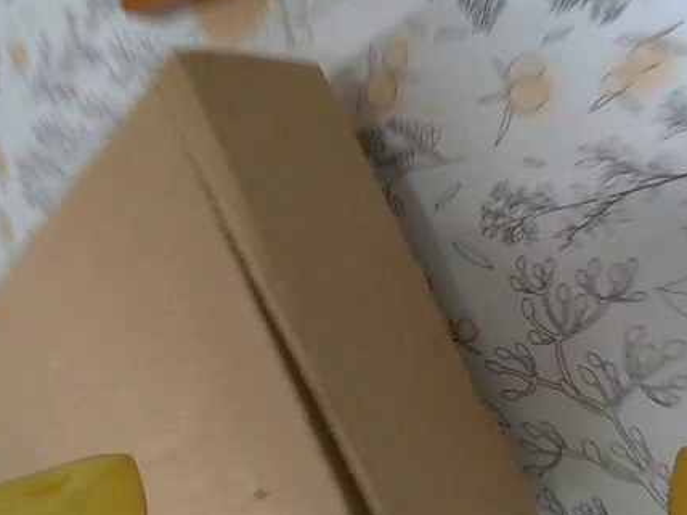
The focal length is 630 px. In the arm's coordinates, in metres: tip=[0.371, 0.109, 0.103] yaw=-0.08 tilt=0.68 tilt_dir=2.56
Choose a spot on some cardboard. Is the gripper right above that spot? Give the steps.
Cardboard: pixel (219, 315)
Going straight down, the gripper lands at: (597, 339)
Gap right in the image ≈ -0.066 m
Gap up in the image ≈ 0.012 m
Image right, in the arm's axes = (cos(yaw), sin(yaw)) = (cos(-0.08), sin(-0.08)) = (0.997, -0.080)
Image up, in the arm's axes = (-sin(yaw), cos(yaw)) = (0.080, 0.997)
Move = gap right × image right + gap up × image up = -0.066 × (0.997, -0.080) + 0.012 × (0.080, 0.997) = (-0.065, 0.017) m
New position = tip + move = (0.371, 0.109) + (-0.065, 0.017) = (0.306, 0.126) m
Length of the move = √((-0.065)² + 0.017²) = 0.067 m
Lined up (within 0.02 m)? 0.067 ≥ 0.02, so no
